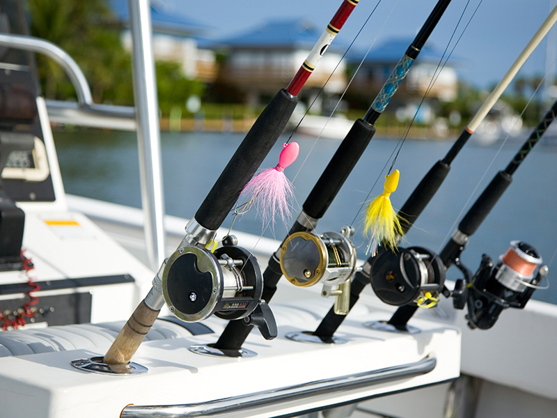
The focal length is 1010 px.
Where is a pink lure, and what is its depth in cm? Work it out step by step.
Position in the image: (272, 189)
Edge pixels: (263, 226), (292, 142)
Span in pixels = sqrt((292 - 263)^2 + (226 - 142)^2) = 89 px
Real span: about 12.7 cm
Distance = focal length * real span / span in pixels = 1010 * 12.7 / 89 = 144.1 cm
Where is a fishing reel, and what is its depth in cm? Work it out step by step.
Position in the image: (217, 285)
Edge pixels: (164, 266), (271, 312)
Span in pixels = sqrt((271 - 164)^2 + (312 - 266)^2) = 116 px
Real span: about 16.4 cm
Distance = focal length * real span / span in pixels = 1010 * 16.4 / 116 = 142.8 cm
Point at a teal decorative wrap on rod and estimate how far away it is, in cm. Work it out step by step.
Position in the image: (392, 83)
Edge pixels: (376, 111), (409, 56)
Span in pixels = sqrt((409 - 376)^2 + (111 - 56)^2) = 64 px
Real span: about 10.2 cm
Distance = focal length * real span / span in pixels = 1010 * 10.2 / 64 = 161.0 cm
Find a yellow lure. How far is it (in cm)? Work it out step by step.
Position in the image: (383, 217)
Edge pixels: (374, 256), (393, 171)
Span in pixels = sqrt((393 - 374)^2 + (256 - 171)^2) = 87 px
Real span: about 13.7 cm
Distance = focal length * real span / span in pixels = 1010 * 13.7 / 87 = 159.0 cm
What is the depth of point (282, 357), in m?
1.631
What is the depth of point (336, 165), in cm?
163.4
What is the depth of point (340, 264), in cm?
160.5
